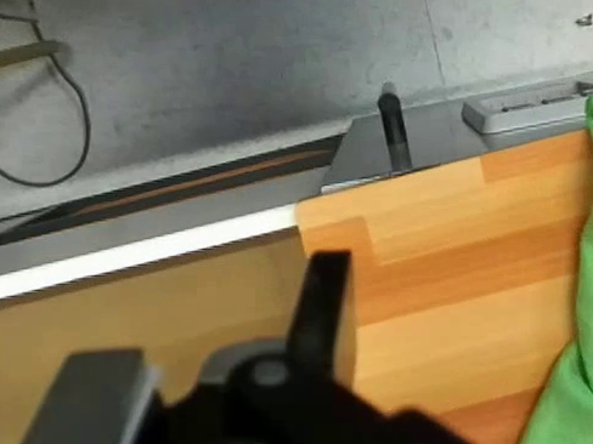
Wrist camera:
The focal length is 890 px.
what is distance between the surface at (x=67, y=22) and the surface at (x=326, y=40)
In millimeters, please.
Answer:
I get 306 mm.
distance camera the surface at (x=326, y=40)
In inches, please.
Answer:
The camera is 43.4 in from the surface at (x=326, y=40).
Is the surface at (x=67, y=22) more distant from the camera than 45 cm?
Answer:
Yep
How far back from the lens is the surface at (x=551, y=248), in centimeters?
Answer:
Estimated at 49.0 cm.
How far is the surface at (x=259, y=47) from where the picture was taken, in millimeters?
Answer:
1113 mm.
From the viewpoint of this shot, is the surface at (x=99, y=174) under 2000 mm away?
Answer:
Yep
